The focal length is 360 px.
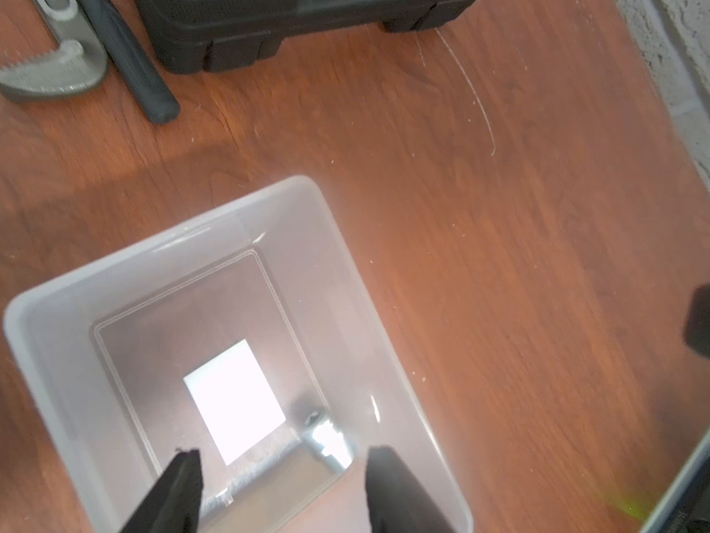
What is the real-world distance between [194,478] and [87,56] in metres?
0.20

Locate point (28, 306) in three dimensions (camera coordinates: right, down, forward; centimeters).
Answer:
(-9.4, 1.1, 9.0)

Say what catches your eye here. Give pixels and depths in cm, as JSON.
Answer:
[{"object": "white square", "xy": [232, 399], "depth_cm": 18.1}]

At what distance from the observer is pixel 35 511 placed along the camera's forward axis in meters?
0.14

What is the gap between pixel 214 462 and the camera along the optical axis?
172 mm

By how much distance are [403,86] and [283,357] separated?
202 mm

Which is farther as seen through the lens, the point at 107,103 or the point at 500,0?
the point at 500,0

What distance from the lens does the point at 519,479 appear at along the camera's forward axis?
10.57 inches

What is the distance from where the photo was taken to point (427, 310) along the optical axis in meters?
0.25

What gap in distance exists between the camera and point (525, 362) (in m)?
0.29

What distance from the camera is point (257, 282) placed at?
0.20 meters

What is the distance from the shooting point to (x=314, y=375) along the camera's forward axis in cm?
20.5

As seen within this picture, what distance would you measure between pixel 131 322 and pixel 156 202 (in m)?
0.06

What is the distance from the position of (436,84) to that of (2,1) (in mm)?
279

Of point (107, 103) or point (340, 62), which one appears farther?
point (340, 62)

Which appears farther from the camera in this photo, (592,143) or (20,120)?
(592,143)

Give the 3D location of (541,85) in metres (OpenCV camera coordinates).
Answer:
(0.162, -0.152, 0.356)

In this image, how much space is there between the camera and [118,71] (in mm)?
176
